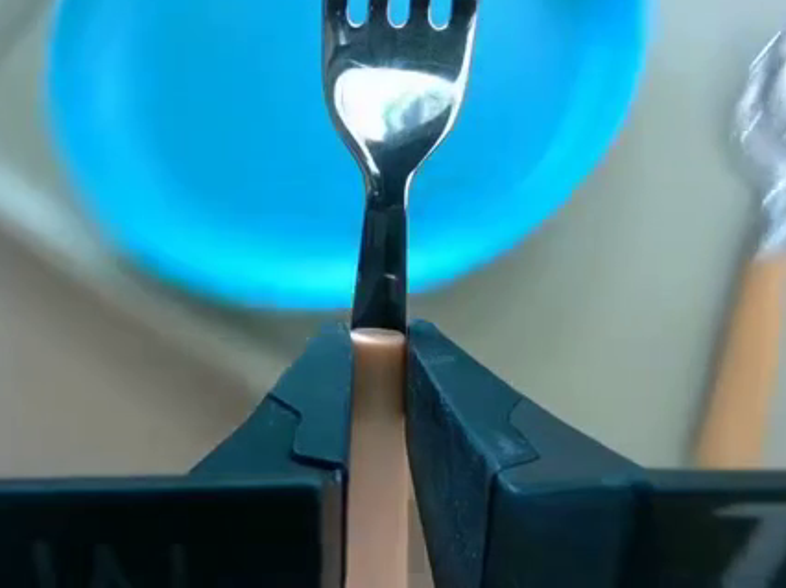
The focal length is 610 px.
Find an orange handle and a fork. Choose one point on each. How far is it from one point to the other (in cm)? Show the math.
Orange handle: at (731, 437), depth ≈ 21.5 cm
Fork: at (395, 65), depth ≈ 11.5 cm
Difference across the image ≈ 16.7 cm
Depth difference = 21.5 - 11.5 = 10.0 cm
Straight-line distance = sqrt(difference across the image^2 + depth difference^2) = sqrt(16.7^2 + 10.0^2) = 19.5 cm
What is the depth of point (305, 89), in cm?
27.5
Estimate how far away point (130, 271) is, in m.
0.254
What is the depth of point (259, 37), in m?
0.285
